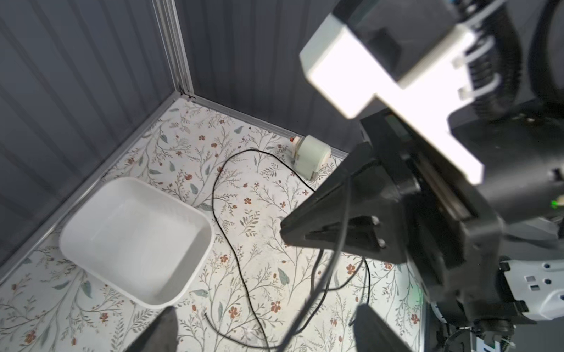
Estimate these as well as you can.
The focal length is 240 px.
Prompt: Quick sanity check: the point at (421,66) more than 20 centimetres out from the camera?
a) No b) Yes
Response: a)

